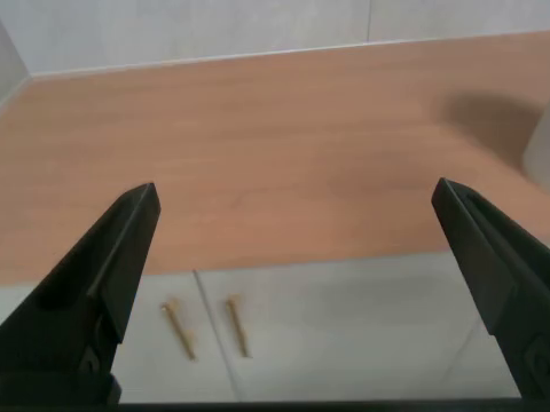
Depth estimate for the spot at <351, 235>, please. 43.7 cm.
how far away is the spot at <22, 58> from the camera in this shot I'd estimate 82.2 cm.
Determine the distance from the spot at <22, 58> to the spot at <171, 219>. 65.8 cm
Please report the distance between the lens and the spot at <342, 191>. Somewhere near 49.3 cm.
